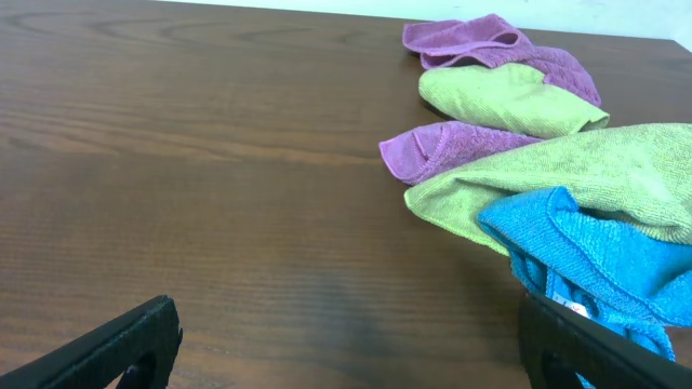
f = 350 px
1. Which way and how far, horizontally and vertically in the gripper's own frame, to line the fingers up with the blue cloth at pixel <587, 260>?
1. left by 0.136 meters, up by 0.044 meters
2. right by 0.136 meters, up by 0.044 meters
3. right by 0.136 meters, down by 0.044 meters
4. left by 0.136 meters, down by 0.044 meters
3
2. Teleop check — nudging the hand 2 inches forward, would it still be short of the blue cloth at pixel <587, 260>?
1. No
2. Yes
2
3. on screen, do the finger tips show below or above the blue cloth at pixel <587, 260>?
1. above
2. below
2
